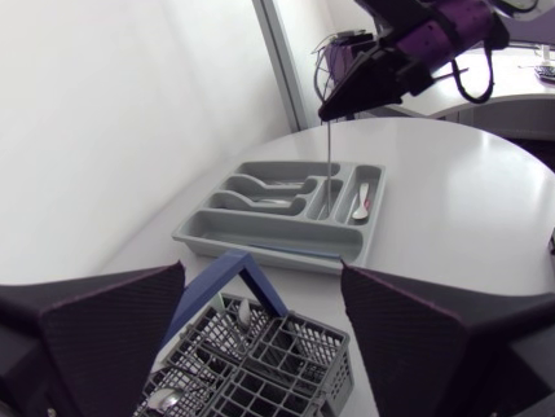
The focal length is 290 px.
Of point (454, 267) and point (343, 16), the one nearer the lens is point (454, 267).
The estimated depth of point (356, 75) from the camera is 227 millimeters.
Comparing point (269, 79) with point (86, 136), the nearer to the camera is point (86, 136).
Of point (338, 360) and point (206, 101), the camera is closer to point (338, 360).
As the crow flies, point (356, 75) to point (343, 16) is 1997 millimeters.
